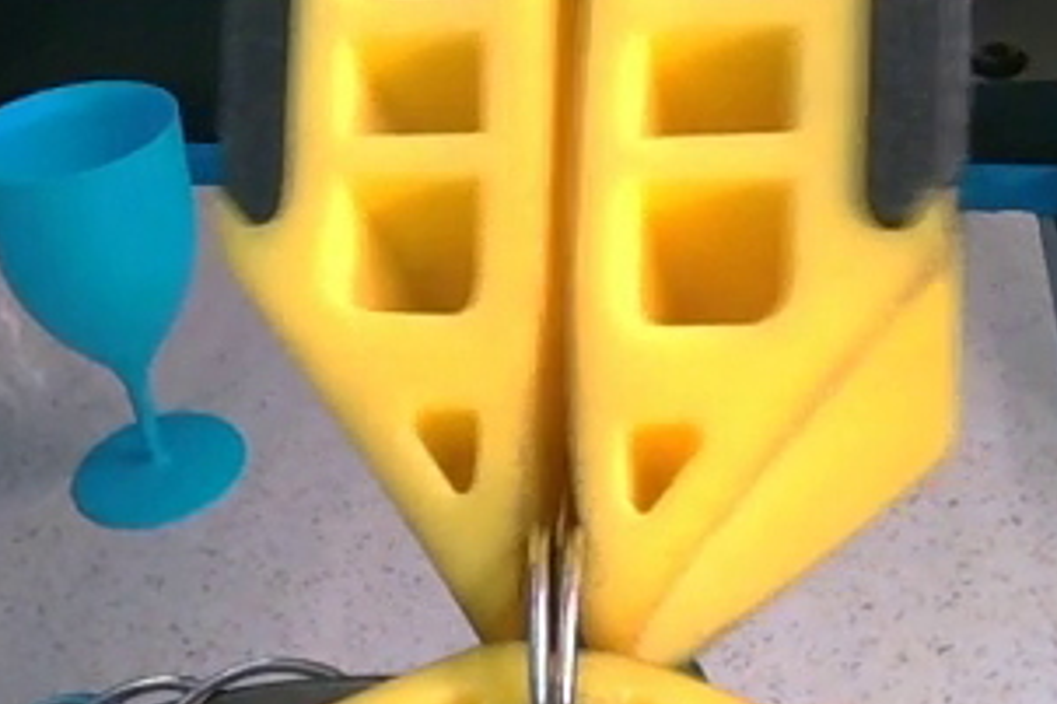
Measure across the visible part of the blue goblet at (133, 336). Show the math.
Physical span: about 18.2 cm
Endpoints: (52, 92), (192, 510)
Apparent span = sqrt((192 - 52)^2 + (510 - 92)^2) = 441 px
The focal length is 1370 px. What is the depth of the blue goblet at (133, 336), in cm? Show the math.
Distance = focal length * physical span / apparent span = 1370 * 18.2 / 441 = 56.5 cm
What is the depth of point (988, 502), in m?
0.532
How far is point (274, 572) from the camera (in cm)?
53.5
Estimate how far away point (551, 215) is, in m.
0.096
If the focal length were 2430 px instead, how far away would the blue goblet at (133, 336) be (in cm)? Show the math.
Distance = focal length * physical span / apparent span = 2430 * 18.2 / 441 = 100.3 cm
